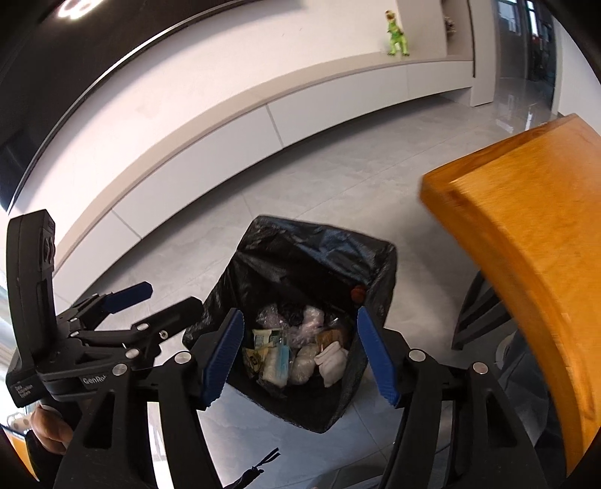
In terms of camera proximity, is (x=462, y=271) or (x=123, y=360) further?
(x=462, y=271)

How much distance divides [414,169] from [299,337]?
27.64 inches

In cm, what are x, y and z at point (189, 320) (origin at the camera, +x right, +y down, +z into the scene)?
(-7.0, 4.2, 13.0)

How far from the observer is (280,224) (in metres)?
0.471

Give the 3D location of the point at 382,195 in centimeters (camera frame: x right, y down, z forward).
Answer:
(26.9, -19.0, 71.1)

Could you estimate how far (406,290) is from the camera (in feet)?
1.731

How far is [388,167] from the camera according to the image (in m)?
0.775

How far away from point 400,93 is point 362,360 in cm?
97.9

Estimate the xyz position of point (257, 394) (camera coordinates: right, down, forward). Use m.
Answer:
(-0.070, 0.228, 0.318)

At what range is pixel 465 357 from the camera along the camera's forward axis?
1.283 feet

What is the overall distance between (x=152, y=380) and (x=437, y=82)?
1.290 metres

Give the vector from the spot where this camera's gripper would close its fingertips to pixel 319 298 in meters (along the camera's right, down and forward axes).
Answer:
(0.041, 0.064, 0.386)

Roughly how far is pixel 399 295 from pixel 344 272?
7.93 inches

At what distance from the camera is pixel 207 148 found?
61.0 cm

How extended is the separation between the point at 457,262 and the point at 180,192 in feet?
2.845

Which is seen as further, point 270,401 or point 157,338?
point 270,401

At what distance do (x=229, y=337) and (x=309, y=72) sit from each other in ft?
3.062

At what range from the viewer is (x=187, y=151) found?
584 millimetres

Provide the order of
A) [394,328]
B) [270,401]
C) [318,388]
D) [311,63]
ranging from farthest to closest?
[311,63]
[394,328]
[318,388]
[270,401]

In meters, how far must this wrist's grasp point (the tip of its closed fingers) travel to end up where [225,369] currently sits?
0.055

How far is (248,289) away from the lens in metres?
0.480

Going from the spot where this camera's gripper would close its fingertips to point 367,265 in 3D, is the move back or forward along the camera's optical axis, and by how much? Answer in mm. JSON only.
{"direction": "forward", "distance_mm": 248}

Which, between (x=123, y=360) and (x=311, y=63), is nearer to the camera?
(x=123, y=360)

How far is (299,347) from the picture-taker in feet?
1.583

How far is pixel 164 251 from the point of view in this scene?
2.831ft

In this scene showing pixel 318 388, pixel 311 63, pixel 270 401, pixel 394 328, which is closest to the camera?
pixel 270 401

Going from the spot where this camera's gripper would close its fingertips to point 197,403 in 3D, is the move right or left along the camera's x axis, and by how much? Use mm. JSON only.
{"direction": "left", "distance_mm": 36}
